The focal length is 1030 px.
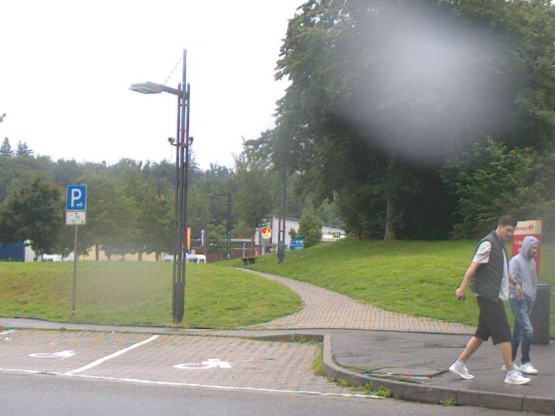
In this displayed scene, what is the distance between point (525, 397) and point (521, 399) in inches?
1.7

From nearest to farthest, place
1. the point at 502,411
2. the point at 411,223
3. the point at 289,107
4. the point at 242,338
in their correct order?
the point at 502,411 < the point at 242,338 < the point at 289,107 < the point at 411,223

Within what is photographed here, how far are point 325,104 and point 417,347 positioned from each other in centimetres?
2724

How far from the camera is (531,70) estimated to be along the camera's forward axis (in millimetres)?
44670

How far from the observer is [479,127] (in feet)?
147

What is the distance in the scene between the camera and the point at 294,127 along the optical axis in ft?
151

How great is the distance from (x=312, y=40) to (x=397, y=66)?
376 cm

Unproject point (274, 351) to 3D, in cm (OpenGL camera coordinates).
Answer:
(-5, -230, -1725)

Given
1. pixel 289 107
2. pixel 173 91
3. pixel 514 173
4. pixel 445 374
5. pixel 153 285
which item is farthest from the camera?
pixel 289 107

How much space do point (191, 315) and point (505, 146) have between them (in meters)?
20.3

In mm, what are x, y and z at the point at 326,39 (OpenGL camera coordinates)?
(1957, 6388, -41515)

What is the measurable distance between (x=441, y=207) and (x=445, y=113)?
608 cm

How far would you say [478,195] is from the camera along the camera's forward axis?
4129 cm

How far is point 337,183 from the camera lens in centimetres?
4989

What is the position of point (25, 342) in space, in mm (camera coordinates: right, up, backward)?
(-4901, -2475, -19938)

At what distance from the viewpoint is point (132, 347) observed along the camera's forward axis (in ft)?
59.6

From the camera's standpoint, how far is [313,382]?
1326cm

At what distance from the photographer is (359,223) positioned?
5389 cm

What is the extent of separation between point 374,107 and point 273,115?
4545mm

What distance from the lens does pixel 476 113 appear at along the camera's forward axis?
4583 centimetres

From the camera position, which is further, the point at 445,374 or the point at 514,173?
the point at 514,173

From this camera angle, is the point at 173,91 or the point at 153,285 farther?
the point at 153,285

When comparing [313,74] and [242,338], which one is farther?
[313,74]
